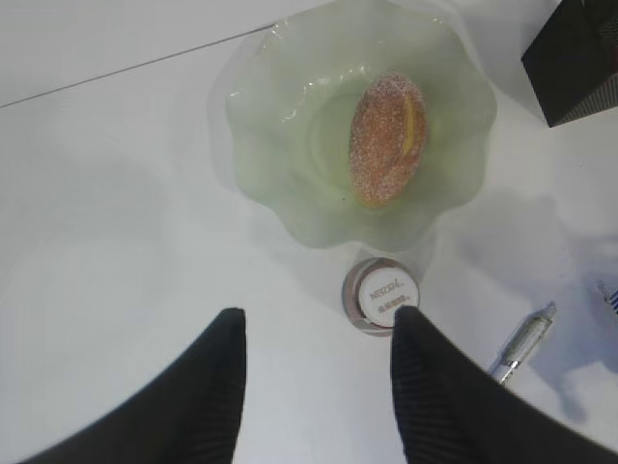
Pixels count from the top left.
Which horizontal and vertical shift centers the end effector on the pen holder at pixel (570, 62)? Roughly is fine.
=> right: 195 millimeters; up: 51 millimeters
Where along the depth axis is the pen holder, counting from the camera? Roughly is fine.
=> 366 millimeters
